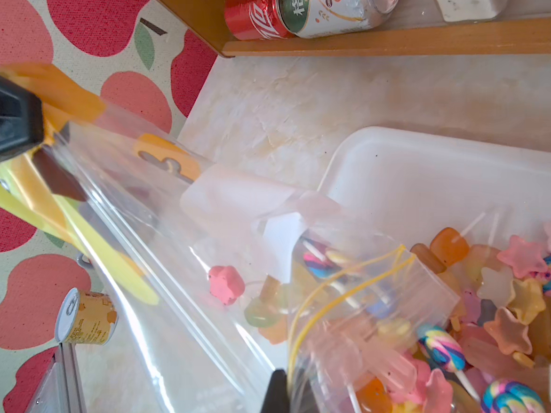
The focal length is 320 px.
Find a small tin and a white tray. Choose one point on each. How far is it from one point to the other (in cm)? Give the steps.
Small tin: pixel (87, 319), depth ≈ 46.8 cm
White tray: pixel (416, 181), depth ≈ 24.3 cm
Gap in the image plane ≈ 43.1 cm
Depth gap = 46.8 - 24.3 = 22.5 cm
Straight-line distance = sqrt(gap in the image plane^2 + depth gap^2) = sqrt(43.1^2 + 22.5^2) = 48.6 cm
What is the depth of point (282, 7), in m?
0.330
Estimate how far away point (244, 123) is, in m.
0.434
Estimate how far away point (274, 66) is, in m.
0.431
